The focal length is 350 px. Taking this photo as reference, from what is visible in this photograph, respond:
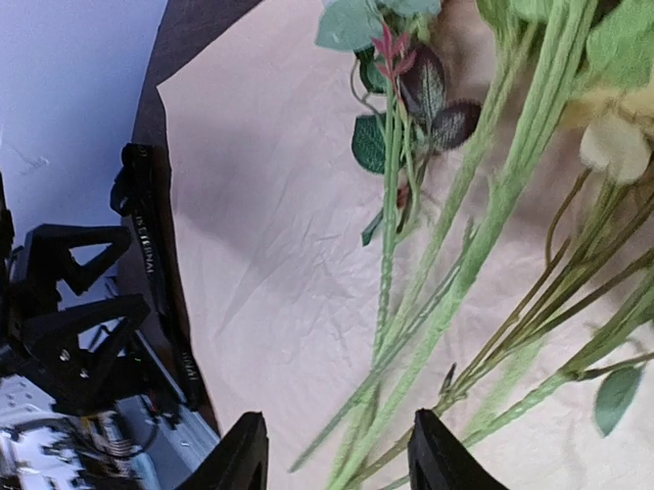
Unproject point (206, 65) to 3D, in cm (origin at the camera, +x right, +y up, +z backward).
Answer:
(-12.4, 17.6, -29.8)

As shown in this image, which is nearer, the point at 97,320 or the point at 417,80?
the point at 417,80

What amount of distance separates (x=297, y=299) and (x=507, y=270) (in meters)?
0.138

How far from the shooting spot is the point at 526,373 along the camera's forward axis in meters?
0.143

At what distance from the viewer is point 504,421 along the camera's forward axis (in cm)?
14.9

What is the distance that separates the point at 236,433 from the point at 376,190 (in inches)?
5.82

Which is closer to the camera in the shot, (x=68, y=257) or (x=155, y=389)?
(x=68, y=257)

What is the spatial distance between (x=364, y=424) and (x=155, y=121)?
40.7cm

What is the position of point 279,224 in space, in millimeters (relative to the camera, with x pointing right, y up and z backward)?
(-37, 13, -243)

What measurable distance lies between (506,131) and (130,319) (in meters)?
0.231

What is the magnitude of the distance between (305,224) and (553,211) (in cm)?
15.0

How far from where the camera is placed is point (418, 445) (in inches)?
3.27

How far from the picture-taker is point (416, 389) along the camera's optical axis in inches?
7.16

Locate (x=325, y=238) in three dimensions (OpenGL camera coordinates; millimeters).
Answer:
(-4, 3, -218)

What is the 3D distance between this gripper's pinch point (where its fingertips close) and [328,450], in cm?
16.8

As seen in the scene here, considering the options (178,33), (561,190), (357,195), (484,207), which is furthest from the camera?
(178,33)

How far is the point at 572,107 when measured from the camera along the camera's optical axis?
9.5cm

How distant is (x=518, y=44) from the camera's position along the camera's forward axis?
0.372 ft

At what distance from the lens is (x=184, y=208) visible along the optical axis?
0.326 m

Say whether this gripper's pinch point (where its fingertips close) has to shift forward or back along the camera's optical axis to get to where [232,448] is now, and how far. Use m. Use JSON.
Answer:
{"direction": "back", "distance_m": 0.022}

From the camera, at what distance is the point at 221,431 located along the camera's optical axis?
325 millimetres

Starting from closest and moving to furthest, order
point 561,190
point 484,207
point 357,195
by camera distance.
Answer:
point 561,190, point 484,207, point 357,195

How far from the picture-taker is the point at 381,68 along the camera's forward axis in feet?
0.488

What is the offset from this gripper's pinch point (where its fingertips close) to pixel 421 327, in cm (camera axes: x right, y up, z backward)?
(4.7, 0.9, -8.7)

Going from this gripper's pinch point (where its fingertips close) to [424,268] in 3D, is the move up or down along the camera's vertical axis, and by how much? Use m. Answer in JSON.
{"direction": "up", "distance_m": 0.041}

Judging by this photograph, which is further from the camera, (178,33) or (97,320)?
(178,33)

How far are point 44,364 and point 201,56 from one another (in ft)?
1.018
